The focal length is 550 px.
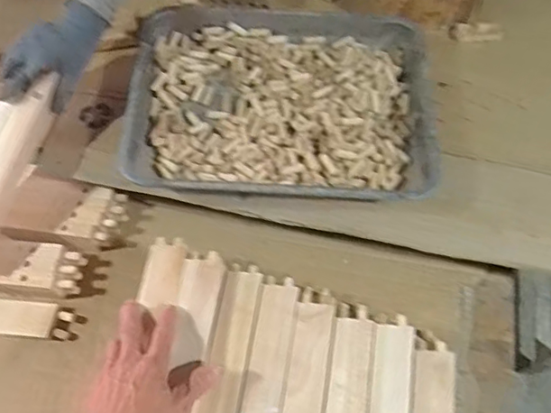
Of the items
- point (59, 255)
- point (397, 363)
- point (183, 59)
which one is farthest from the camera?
point (183, 59)

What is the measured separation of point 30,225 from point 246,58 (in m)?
0.376

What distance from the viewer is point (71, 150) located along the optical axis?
0.738m

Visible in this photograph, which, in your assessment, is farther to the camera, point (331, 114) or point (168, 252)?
point (331, 114)

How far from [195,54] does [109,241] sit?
0.958 feet

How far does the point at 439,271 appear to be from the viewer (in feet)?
2.471

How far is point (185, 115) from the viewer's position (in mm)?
738

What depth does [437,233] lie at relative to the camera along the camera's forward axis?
2.340 feet

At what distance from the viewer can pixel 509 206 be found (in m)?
0.708

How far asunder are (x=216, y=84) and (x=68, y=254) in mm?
307

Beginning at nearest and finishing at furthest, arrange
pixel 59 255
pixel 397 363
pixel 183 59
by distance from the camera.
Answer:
pixel 397 363, pixel 59 255, pixel 183 59

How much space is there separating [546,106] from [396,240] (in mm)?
279

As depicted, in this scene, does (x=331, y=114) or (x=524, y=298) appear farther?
(x=524, y=298)

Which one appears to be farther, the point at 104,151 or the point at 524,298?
the point at 524,298

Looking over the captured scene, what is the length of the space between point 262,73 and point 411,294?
356 mm

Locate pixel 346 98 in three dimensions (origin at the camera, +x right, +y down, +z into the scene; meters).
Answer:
(0.093, -0.142, 0.742)

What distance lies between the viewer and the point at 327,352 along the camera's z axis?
2.052ft

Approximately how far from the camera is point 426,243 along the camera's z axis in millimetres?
724

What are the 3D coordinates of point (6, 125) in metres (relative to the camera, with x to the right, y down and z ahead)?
(-0.336, -0.101, 0.667)

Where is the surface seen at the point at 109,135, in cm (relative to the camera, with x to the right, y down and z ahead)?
(-22.2, -9.5, 72.5)

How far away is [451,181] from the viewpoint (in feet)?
2.338

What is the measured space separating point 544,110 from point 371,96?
0.785 ft

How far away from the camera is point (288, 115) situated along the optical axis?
2.441ft
